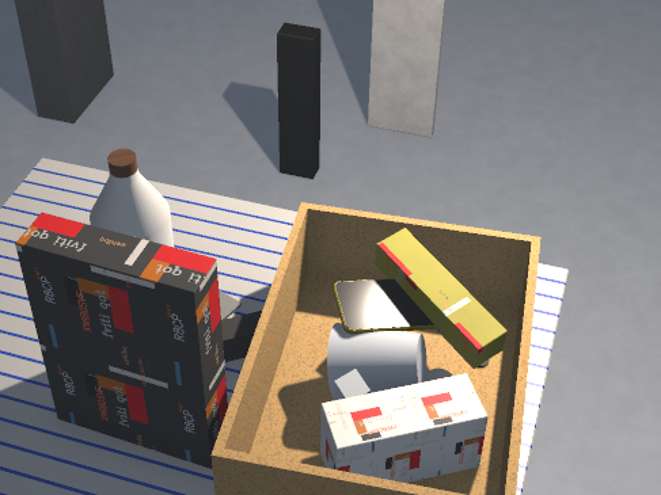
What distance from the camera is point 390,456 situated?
3.796 feet

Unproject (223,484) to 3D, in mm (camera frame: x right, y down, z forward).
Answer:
(-110, 244, 1111)

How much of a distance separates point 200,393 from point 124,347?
0.093 metres

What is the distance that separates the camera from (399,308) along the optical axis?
1264 millimetres

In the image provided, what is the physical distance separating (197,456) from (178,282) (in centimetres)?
26.4

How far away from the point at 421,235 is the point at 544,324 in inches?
7.79

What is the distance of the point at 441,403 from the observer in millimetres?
1169

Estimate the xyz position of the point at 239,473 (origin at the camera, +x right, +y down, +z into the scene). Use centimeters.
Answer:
(-9.2, 22.9, 109.2)

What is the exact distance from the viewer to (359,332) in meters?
1.235

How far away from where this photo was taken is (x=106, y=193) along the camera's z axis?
1.140 m

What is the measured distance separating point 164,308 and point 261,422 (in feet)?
0.865

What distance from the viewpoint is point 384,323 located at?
1.245 meters

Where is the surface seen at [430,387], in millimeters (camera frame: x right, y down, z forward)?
(109, 152, 1185)

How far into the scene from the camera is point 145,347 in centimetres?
110.6

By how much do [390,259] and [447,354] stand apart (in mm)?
153

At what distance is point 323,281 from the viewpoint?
1431 millimetres

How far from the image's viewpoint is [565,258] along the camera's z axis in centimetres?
285.3

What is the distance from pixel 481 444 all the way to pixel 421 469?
0.071m
